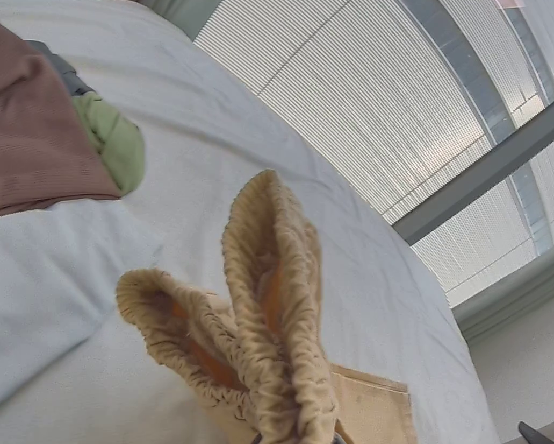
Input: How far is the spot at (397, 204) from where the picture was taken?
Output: 139.8 cm.
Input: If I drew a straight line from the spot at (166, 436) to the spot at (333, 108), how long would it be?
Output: 125.7 cm.
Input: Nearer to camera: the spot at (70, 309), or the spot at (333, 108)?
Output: The spot at (70, 309).
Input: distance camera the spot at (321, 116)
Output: 120.4 cm.
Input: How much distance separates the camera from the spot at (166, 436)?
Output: 14.9 cm.
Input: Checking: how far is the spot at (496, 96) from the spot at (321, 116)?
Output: 84.9 cm.
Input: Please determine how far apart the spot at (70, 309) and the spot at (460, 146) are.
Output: 154.0 cm.
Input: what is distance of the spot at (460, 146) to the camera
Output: 121.3 cm.
